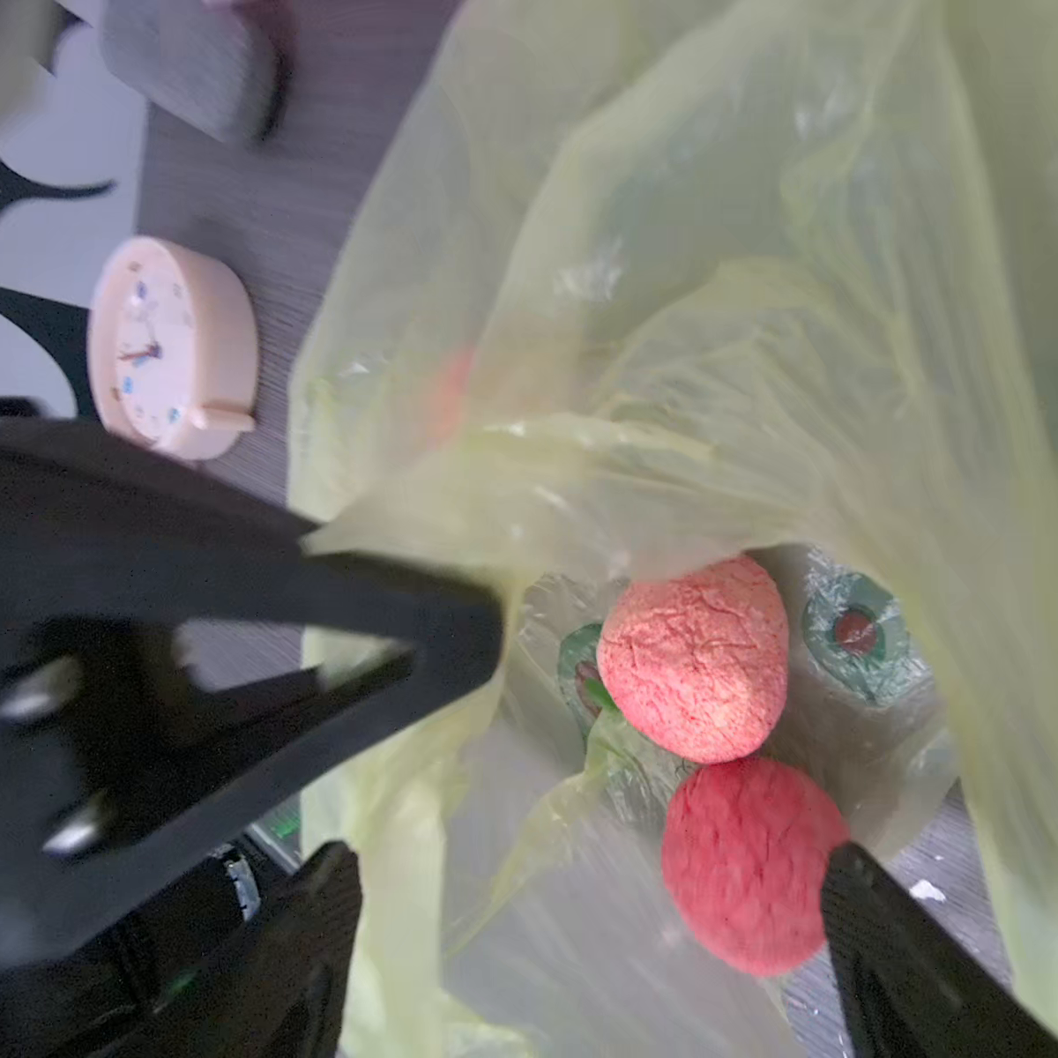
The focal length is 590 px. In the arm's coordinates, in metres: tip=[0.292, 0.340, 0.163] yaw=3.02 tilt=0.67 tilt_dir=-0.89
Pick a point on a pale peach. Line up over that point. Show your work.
Pale peach: at (696, 660)
Going straight down, the gripper lands at: (764, 714)
Offset right in the picture ≈ -0.017 m
Offset up in the picture ≈ 0.015 m
Picture right, in the arm's axes = (cos(yaw), sin(yaw)) = (cos(3.02), sin(3.02)) = (-0.993, 0.121)
Picture up, in the arm's axes = (-sin(yaw), cos(yaw)) = (-0.121, -0.993)
Move = offset right × picture right + offset up × picture up = -0.017 × (-0.993, 0.121) + 0.015 × (-0.121, -0.993) = (0.015, -0.017) m
New position = tip + move = (0.292, 0.340) + (0.015, -0.017) = (0.307, 0.323) m
Length of the move = √(0.015² + (-0.017)²) = 0.023 m
Lined up to begin with (within 0.02 m)? 0.023 ≥ 0.02, so no
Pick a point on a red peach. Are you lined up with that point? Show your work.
Red peach: at (748, 860)
Going straight down, the gripper lands at: (764, 714)
Offset right in the picture ≈ -0.002 m
Offset up in the picture ≈ -0.036 m
Picture right, in the arm's axes = (cos(yaw), sin(yaw)) = (cos(3.02), sin(3.02)) = (-0.993, 0.121)
Picture up, in the arm's axes = (-sin(yaw), cos(yaw)) = (-0.121, -0.993)
Move = offset right × picture right + offset up × picture up = -0.002 × (-0.993, 0.121) + (-0.036) × (-0.121, -0.993) = (0.006, 0.036) m
New position = tip + move = (0.292, 0.340) + (0.006, 0.036) = (0.298, 0.376) m
Length of the move = √(0.006² + 0.036²) = 0.036 m
Lined up (within 0.02 m)? 0.036 ≥ 0.02, so no
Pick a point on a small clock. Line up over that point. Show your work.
Small clock: at (173, 349)
Going straight down, the gripper lands at: (764, 714)
Offset right in the picture ≈ -0.350 m
Offset up in the picture ≈ 0.146 m
Picture right, in the arm's axes = (cos(yaw), sin(yaw)) = (cos(3.02), sin(3.02)) = (-0.993, 0.121)
Picture up, in the arm's axes = (-sin(yaw), cos(yaw)) = (-0.121, -0.993)
Move = offset right × picture right + offset up × picture up = -0.350 × (-0.993, 0.121) + 0.146 × (-0.121, -0.993) = (0.330, -0.187) m
New position = tip + move = (0.292, 0.340) + (0.330, -0.187) = (0.622, 0.153) m
Length of the move = √(0.330² + (-0.187)²) = 0.379 m
Lined up to begin with (within 0.02 m)? 0.379 ≥ 0.02, so no
